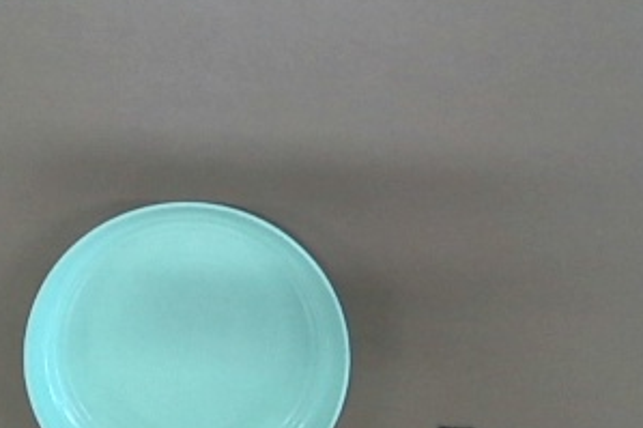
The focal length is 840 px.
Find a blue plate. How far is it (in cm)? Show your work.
Position in the image: (188, 334)
Endpoints: (24, 358), (349, 358)
Size in the image = 349 - 24 = 325 px
True size: about 19.7 cm
Depth = focal length * true size / size in the image = 840 * 19.7 / 325 = 50.9 cm
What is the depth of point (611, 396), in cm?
53.5
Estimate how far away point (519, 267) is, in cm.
52.5
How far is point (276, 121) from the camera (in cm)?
51.6
